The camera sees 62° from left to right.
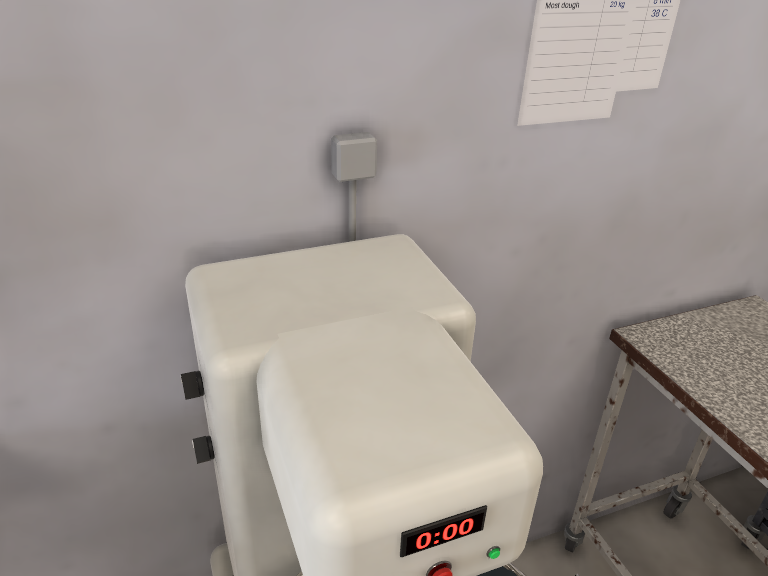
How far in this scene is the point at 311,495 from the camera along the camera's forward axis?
0.652 metres

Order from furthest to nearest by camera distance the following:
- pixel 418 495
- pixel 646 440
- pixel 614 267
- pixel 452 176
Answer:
pixel 646 440 → pixel 614 267 → pixel 452 176 → pixel 418 495

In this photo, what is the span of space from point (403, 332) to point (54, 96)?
0.576 m

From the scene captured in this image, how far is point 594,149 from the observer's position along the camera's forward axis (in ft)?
4.153

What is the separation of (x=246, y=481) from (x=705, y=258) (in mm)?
1245

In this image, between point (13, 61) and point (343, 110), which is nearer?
point (13, 61)

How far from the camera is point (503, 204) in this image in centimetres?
125.2

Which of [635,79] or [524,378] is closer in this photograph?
[635,79]

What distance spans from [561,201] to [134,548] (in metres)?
1.166

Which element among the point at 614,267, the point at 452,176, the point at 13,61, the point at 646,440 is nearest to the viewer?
the point at 13,61

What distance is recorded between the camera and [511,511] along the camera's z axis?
0.709 meters

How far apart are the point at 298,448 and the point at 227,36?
590 millimetres

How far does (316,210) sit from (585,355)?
854 mm

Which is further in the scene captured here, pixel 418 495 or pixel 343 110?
pixel 343 110

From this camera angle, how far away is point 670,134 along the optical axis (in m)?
1.321

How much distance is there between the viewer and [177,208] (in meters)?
1.011

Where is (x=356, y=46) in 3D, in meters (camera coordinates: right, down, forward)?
(-0.043, -0.374, 0.984)

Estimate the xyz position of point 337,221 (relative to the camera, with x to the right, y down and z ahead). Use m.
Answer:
(-0.083, -0.119, 1.132)

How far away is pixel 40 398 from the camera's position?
1095 mm

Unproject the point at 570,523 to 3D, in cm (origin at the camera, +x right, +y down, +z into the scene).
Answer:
(55.9, 70.6, 190.0)

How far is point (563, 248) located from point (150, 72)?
0.892 m

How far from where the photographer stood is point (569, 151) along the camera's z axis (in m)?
1.245

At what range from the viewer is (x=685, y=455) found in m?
2.071
